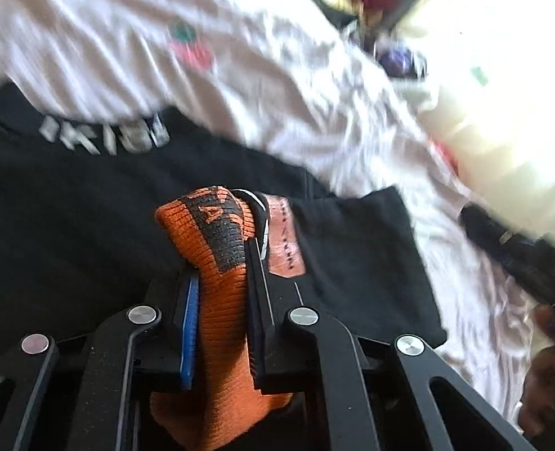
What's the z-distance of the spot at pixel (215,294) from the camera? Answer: 10.7 centimeters
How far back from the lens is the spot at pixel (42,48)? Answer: 20.5 centimeters
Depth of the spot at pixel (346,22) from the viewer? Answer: 149.0 centimeters
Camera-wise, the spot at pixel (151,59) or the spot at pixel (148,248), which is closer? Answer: The spot at pixel (148,248)
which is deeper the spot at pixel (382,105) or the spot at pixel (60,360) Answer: The spot at pixel (382,105)
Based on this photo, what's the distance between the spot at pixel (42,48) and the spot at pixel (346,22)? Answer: 163.9 centimeters
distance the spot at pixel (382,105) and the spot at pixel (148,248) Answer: 50.8 centimeters
